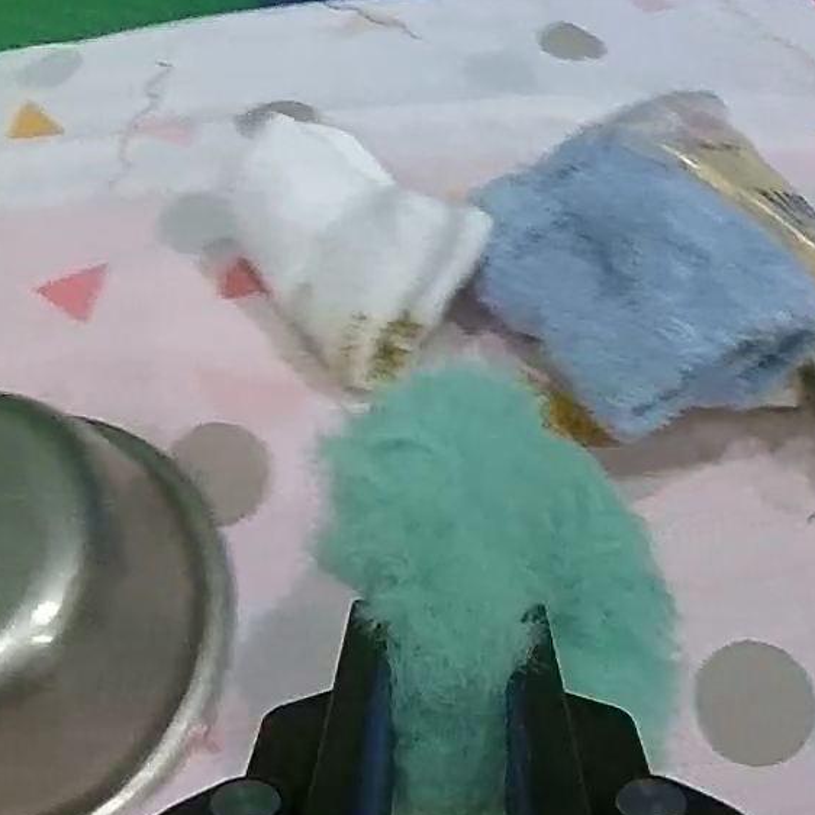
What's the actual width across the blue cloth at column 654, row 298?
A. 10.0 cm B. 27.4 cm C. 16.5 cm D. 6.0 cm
D
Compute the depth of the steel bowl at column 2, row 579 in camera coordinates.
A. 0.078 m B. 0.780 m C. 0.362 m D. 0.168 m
D
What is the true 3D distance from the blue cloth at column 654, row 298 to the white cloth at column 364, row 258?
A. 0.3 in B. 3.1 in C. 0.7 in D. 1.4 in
B
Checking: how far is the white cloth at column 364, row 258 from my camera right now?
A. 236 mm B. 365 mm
A
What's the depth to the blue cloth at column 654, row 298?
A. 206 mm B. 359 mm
A
